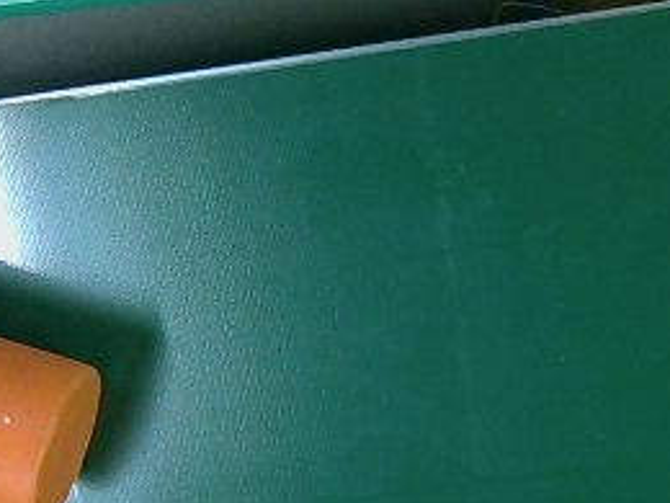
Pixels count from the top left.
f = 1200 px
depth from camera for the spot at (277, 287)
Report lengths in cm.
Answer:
31.7 centimetres.
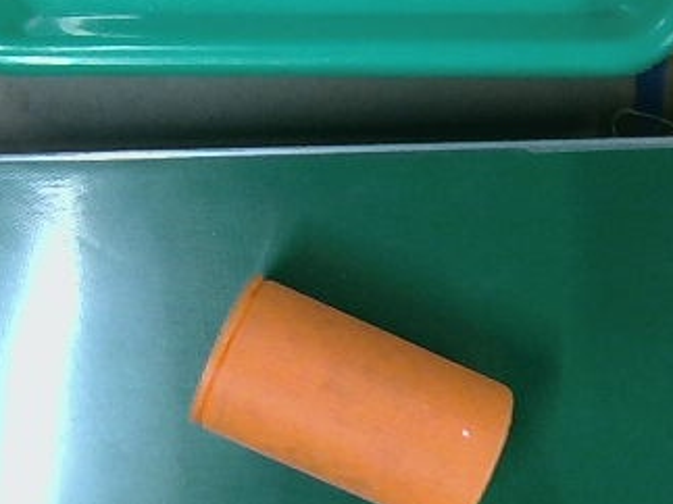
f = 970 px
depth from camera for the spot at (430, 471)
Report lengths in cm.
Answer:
25.3 centimetres.
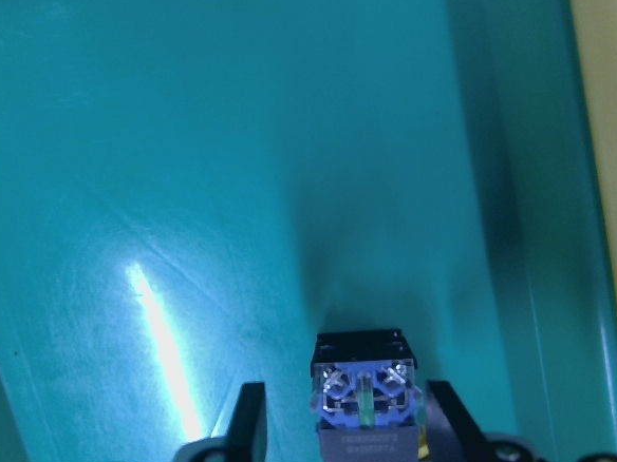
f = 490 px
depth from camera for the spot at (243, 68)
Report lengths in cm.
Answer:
17.4 centimetres.
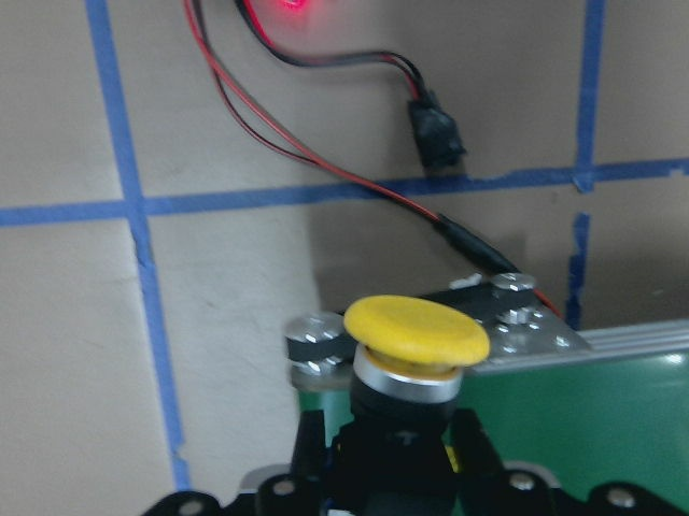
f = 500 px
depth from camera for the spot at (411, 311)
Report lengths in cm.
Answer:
15.5 centimetres.
